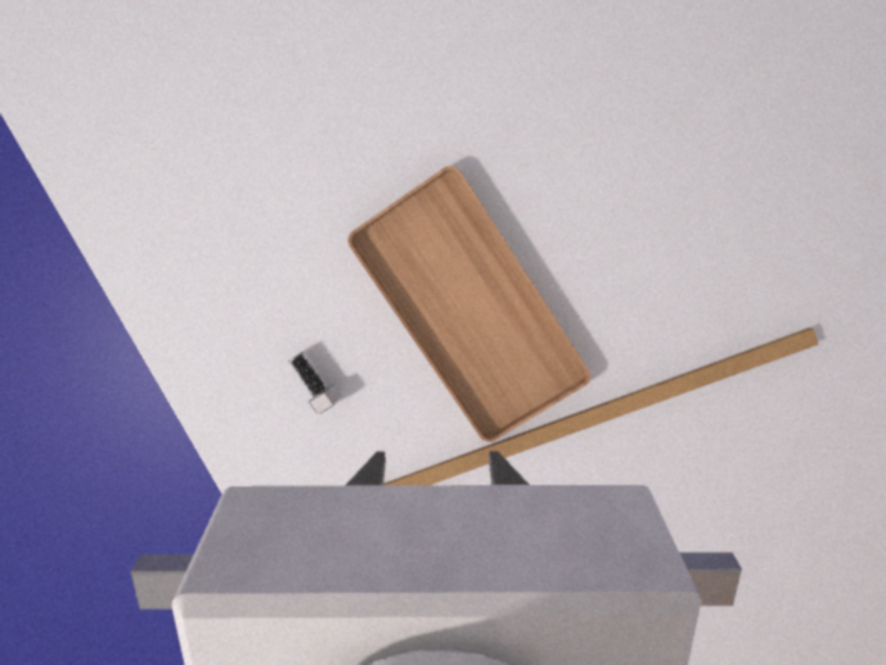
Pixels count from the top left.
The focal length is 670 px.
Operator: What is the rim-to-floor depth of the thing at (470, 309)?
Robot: 0.9 centimeters
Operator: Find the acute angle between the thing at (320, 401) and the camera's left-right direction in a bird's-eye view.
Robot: 57 deg
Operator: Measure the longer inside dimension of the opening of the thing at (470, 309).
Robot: 15.6 centimeters
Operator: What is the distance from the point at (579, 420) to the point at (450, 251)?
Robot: 13.6 centimeters
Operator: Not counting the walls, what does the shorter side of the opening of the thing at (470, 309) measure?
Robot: 7.7 centimeters
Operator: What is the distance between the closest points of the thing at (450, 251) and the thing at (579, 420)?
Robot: 0.5 centimeters
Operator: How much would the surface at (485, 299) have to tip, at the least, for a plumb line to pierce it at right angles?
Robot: 0 deg
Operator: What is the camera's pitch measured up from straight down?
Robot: 12 deg
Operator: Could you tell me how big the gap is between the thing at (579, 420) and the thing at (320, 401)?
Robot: 6.5 centimeters
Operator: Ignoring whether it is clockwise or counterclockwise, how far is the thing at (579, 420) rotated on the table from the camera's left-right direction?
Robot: 23 deg
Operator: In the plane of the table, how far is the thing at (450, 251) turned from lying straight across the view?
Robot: 56 deg
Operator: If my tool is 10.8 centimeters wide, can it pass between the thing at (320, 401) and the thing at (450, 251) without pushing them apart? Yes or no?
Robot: no
